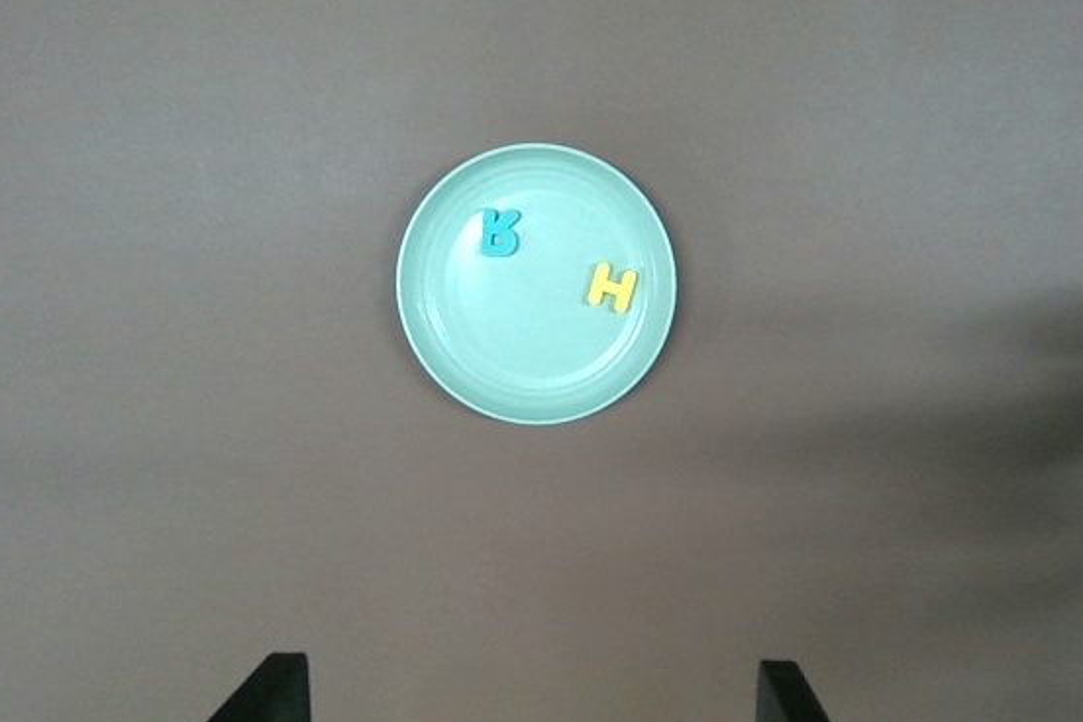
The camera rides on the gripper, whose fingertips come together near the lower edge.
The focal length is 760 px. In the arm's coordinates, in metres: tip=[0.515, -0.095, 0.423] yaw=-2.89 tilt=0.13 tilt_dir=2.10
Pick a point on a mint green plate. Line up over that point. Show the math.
Mint green plate: at (536, 371)
Going straight down, the gripper lands at: (549, 376)
Gap right in the image ≈ -0.010 m
Gap up in the image ≈ 0.004 m
Image right, in the arm's axes = (cos(yaw), sin(yaw)) = (cos(-2.89), sin(-2.89)) = (-0.969, -0.249)
Image up, in the arm's axes = (-sin(yaw), cos(yaw)) = (0.249, -0.969)
Move = gap right * image right + gap up * image up = -0.010 * (-0.969, -0.249) + 0.004 * (0.249, -0.969) = (0.011, -0.001) m
Goal = tip + move = (0.515, -0.095) + (0.011, -0.001) = (0.526, -0.096) m
Distance to move = sqrt(0.011^2 + (-0.001)^2) = 0.011 m
Lined up before the move (within 0.02 m)? 0.011 < 0.02, so yes
